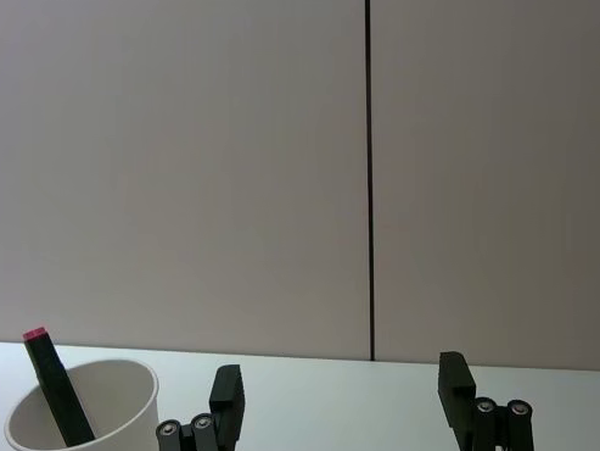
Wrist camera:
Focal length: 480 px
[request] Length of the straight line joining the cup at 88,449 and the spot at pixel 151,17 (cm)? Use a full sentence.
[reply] Going straight from the cup at 88,449 to the spot at pixel 151,17 covers 32.8 centimeters.
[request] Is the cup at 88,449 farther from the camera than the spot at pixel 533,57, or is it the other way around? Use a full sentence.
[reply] Ranking the cup at 88,449 and the spot at pixel 533,57 by depth, the farther comes out as the spot at pixel 533,57.
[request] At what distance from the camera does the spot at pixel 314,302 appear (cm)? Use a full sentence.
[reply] In camera coordinates, the spot at pixel 314,302 has a depth of 48.3 centimeters.
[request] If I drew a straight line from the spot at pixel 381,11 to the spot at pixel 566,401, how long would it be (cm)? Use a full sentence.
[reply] The distance from the spot at pixel 381,11 to the spot at pixel 566,401 is 37.6 centimeters.
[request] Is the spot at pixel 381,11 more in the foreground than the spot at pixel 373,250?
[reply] Yes
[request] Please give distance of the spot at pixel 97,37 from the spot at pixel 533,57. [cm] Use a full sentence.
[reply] The real-world distance between the spot at pixel 97,37 and the spot at pixel 533,57 is approximately 36.0 centimeters.
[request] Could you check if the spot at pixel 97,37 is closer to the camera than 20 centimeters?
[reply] No
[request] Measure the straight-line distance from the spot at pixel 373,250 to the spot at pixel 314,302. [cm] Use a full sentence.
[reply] The distance of the spot at pixel 373,250 from the spot at pixel 314,302 is about 8.4 centimeters.
